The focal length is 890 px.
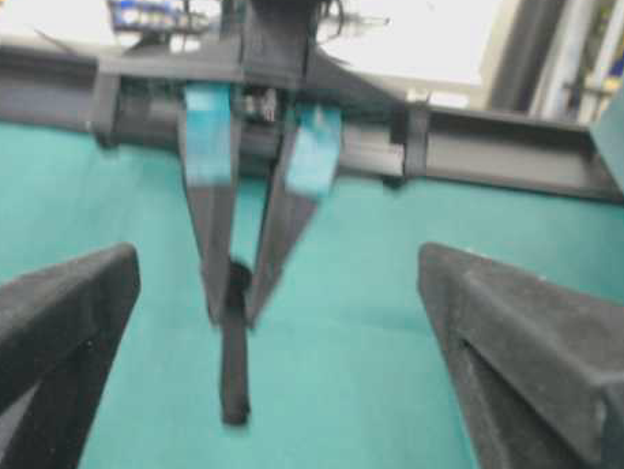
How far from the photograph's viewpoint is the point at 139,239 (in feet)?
2.20

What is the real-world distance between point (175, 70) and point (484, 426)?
9.64 inches

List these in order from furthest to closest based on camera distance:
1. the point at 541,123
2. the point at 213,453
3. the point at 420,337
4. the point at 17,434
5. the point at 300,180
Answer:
the point at 541,123
the point at 420,337
the point at 213,453
the point at 300,180
the point at 17,434

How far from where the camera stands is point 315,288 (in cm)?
65.5

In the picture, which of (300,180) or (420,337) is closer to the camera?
(300,180)

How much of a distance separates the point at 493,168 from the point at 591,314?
31.62 inches

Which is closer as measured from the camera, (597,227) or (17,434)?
(17,434)

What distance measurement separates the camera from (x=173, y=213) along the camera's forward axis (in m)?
0.71

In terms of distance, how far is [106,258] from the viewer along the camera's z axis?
13.8 centimetres

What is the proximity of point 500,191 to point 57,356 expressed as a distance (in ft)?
2.51

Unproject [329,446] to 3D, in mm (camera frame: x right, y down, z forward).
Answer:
(10, 124, 518)

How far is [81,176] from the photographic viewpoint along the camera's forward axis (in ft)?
2.42

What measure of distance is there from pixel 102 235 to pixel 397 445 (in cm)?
28.1

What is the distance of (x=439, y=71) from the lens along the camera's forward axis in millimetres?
1240

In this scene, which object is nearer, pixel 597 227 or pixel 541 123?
pixel 597 227

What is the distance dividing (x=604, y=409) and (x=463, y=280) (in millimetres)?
44

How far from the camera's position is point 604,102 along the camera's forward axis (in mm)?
2591

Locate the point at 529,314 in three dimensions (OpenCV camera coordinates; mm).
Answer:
(27, 10, 110)

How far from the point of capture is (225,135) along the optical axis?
33.6 centimetres

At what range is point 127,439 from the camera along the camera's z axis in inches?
19.46

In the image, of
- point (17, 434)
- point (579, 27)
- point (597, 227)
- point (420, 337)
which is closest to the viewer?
point (17, 434)

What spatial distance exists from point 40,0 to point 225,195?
3.391 feet

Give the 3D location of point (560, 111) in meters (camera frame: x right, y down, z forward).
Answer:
(0.794, -0.394, 2.841)
